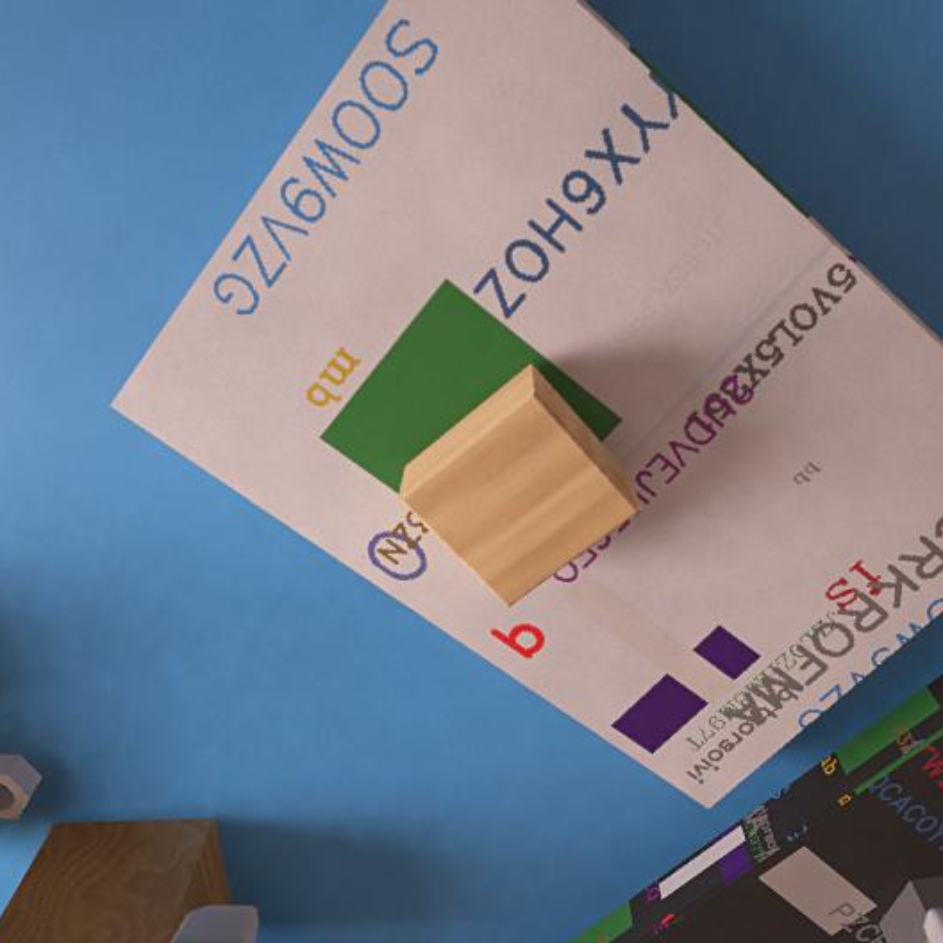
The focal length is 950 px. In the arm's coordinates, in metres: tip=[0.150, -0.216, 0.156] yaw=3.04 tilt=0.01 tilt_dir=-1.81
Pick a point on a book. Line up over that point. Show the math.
Book: pixel (652, 329)
Going straight down, the gripper lands at: (547, 481)
Offset right in the picture ≈ 0.022 m
Offset up in the picture ≈ 0.027 m
Picture right, in the arm's axes = (cos(yaw), sin(yaw)) = (cos(3.04), sin(3.04)) = (-0.995, 0.101)
Picture up, in the arm's axes = (-sin(yaw), cos(yaw)) = (-0.101, -0.995)
Move = offset right × picture right + offset up × picture up = 0.022 × (-0.995, 0.101) + 0.027 × (-0.101, -0.995) = (-0.025, -0.025) m
Goal = tip + move = (0.150, -0.216) + (-0.025, -0.025) = (0.125, -0.241) m
Distance to move = √((-0.025)² + (-0.025)²) = 0.035 m
Lined up to begin with (within 0.02 m)? 0.035 ≥ 0.02, so no
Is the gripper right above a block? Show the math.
Block: pixel (518, 488)
Going straight down, the gripper lands at: (547, 481)
Offset right in the picture ≈ -0.006 m
Offset up in the picture ≈ -0.002 m
Picture right, in the arm's axes = (cos(yaw), sin(yaw)) = (cos(3.04), sin(3.04)) = (-0.995, 0.101)
Picture up, in the arm's axes = (-sin(yaw), cos(yaw)) = (-0.101, -0.995)
Move = offset right × picture right + offset up × picture up = -0.006 × (-0.995, 0.101) + (-0.002) × (-0.101, -0.995) = (0.006, 0.001) m
Goal = tip + move = (0.150, -0.216) + (0.006, 0.001) = (0.156, -0.215) m
Distance to move = √(0.006² + 0.001²) = 0.006 m
Lined up (within 0.02 m)? 0.006 < 0.02, so yes
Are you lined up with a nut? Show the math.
Nut: pixel (938, 893)
Going straight down, the gripper lands at: (547, 481)
Offset right in the picture ≈ 0.113 m
Offset up in the picture ≈ -0.133 m
Picture right, in the arm's axes = (cos(yaw), sin(yaw)) = (cos(3.04), sin(3.04)) = (-0.995, 0.101)
Picture up, in the arm's axes = (-sin(yaw), cos(yaw)) = (-0.101, -0.995)
Move = offset right × picture right + offset up × picture up = 0.113 × (-0.995, 0.101) + (-0.133) × (-0.101, -0.995) = (-0.099, 0.144) m
Goal = tip + move = (0.150, -0.216) + (-0.099, 0.144) = (0.051, -0.072) m
Distance to move = √((-0.099)² + 0.144²) = 0.175 m
Lined up (within 0.02 m)? 0.175 ≥ 0.02, so no
